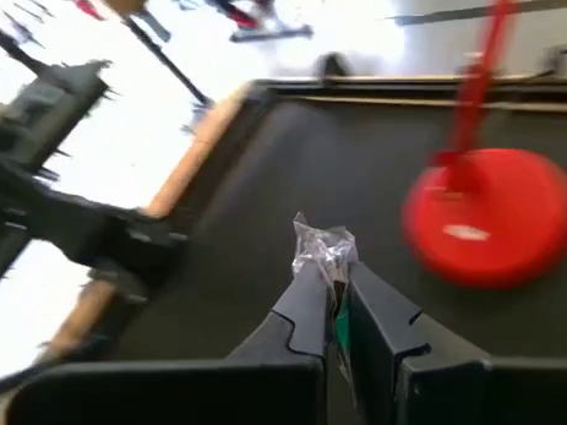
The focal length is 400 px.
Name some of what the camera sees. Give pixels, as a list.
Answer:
- silvery wrapped candy (325, 250)

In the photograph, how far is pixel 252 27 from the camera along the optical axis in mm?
3138

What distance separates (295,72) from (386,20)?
0.60 metres

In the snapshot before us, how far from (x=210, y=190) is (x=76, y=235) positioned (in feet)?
0.70

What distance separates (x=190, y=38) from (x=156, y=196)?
2.97 metres

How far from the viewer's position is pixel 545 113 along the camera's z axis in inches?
16.35

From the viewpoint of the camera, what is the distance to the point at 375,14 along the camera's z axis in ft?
7.63

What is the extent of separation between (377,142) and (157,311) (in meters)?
0.40

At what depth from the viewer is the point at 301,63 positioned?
246.8cm

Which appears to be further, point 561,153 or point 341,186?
point 341,186

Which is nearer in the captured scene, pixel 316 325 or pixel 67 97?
pixel 316 325

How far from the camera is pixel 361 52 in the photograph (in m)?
2.20

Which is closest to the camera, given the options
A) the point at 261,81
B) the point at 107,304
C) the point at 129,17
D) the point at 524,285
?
the point at 524,285

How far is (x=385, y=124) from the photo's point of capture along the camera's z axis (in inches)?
21.34

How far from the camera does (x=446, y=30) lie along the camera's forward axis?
75.04 inches

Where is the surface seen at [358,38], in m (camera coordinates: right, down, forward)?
(0.438, -1.014, 2.288)

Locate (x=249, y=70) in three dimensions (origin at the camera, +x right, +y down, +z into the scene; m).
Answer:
(-0.236, -0.997, 2.800)

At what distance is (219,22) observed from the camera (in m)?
3.27
